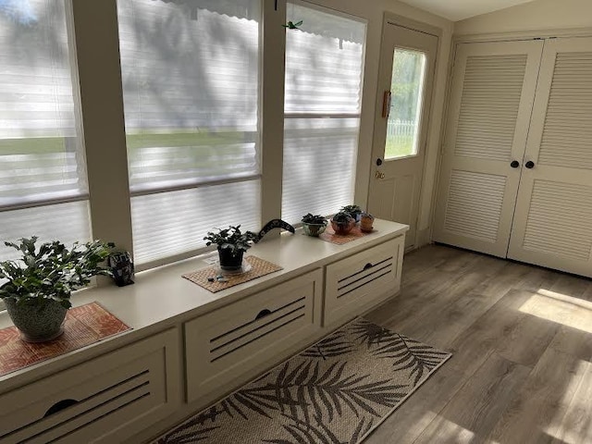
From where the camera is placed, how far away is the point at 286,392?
2.16 metres

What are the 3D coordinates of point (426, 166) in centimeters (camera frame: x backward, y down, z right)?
(-411, -50, 119)

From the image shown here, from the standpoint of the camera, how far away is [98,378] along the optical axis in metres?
1.58

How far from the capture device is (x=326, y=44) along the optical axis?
9.16 ft

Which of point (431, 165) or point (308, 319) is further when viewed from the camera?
point (431, 165)

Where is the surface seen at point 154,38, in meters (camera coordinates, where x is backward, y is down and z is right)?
(-1.96, -0.79, -0.61)

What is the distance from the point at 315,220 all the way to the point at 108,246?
1303 millimetres

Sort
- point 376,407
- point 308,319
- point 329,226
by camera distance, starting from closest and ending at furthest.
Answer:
1. point 376,407
2. point 308,319
3. point 329,226

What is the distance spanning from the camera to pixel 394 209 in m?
3.86

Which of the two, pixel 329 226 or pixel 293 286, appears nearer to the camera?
pixel 293 286

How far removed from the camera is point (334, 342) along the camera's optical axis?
260 centimetres

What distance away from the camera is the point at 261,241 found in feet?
8.75

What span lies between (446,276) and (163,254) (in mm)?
2389

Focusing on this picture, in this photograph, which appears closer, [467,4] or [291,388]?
[291,388]

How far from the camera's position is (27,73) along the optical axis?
165 centimetres

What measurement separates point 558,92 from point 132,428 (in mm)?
3684

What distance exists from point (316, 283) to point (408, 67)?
2056 mm

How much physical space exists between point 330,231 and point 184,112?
1.22 metres

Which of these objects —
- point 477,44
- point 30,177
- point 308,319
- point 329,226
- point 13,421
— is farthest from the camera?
point 477,44

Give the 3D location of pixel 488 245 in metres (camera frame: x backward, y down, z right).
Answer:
(-4.16, 0.22, 1.77)

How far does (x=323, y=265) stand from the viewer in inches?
97.3

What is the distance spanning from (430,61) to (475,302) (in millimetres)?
1968

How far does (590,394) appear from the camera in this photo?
88.0 inches
